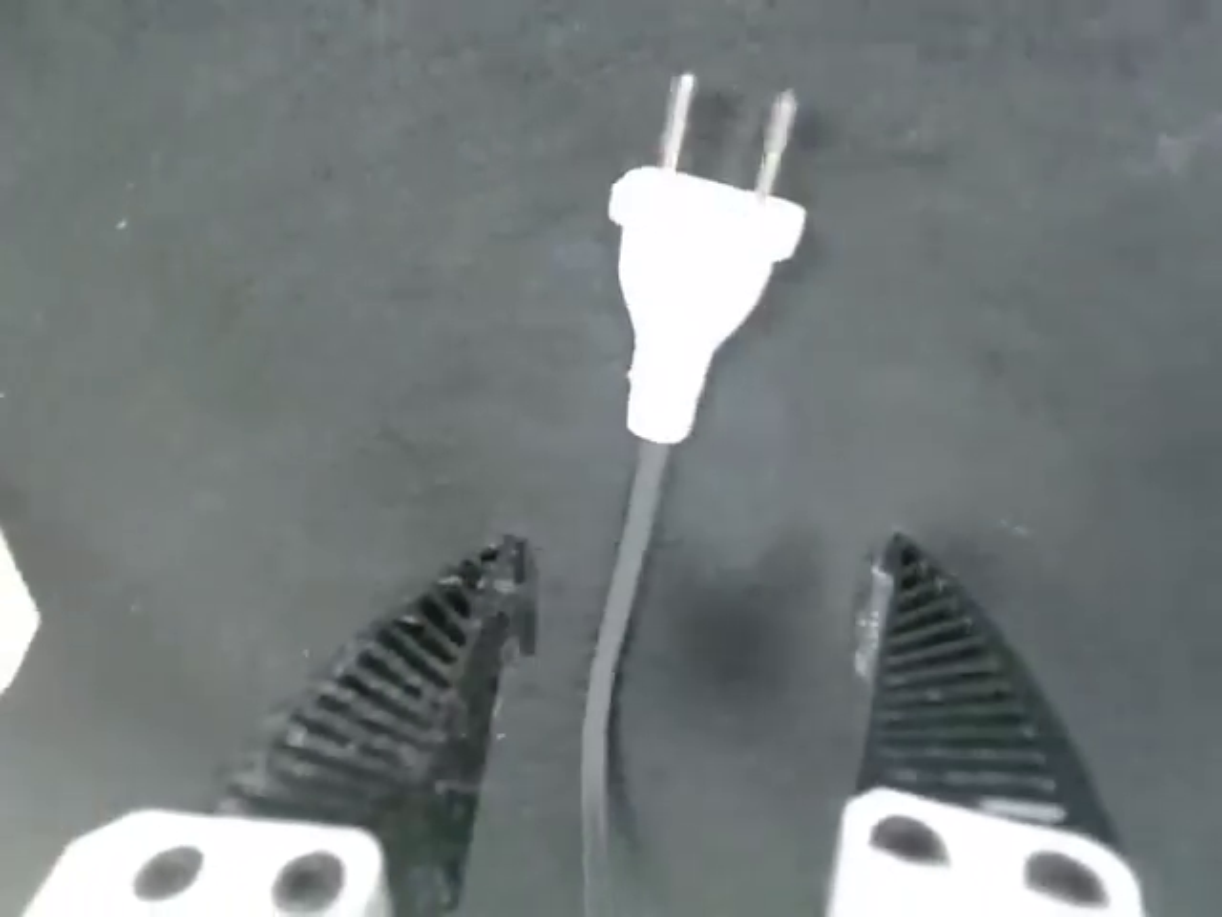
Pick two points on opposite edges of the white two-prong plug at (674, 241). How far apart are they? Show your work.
Real size ~ 2.6 cm
Endpoints: (610, 204), (762, 291)
Apparent size = sqrt((762 - 610)**2 + (291 - 204)**2) = 175 px
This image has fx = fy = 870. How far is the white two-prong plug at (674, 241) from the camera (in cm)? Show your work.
Depth = focal length * real size / apparent size = 870 * 2.6 / 175 = 12.9 cm
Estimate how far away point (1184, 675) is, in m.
0.152
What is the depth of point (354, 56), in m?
0.124
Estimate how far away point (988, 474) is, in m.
0.140
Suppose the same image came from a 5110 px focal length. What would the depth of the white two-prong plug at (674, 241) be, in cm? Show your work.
Depth = focal length * real size / apparent size = 5110 * 2.6 / 175 = 75.9 cm
